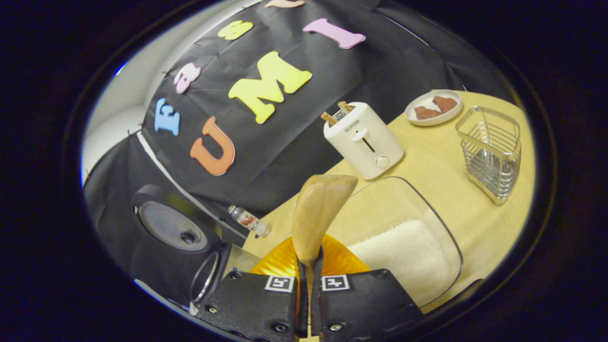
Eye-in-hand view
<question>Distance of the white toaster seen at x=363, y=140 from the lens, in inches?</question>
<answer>11.1 in or so.</answer>
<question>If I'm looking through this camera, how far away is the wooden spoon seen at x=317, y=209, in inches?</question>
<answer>Roughly 3.4 in from the viewpoint.</answer>
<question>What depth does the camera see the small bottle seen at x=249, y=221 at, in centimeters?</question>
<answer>Estimated at 53.0 cm.</answer>
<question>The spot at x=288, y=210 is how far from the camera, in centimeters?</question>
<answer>Approximately 60.2 cm.</answer>
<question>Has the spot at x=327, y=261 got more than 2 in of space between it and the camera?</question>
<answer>yes</answer>
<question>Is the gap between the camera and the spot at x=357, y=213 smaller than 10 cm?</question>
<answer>no</answer>
